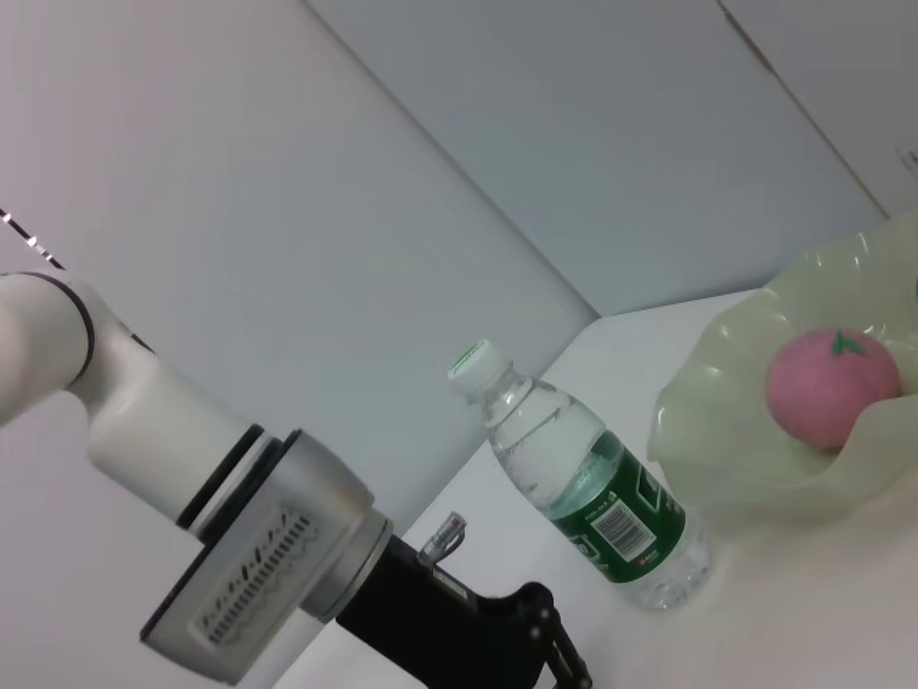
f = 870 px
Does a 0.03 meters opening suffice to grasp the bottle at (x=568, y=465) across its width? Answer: nope
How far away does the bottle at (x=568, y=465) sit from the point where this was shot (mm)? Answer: 456 millimeters
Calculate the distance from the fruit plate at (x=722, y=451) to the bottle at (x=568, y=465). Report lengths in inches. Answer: 5 inches
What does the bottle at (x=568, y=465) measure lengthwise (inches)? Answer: 7 inches
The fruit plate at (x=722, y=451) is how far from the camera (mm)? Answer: 520 millimeters
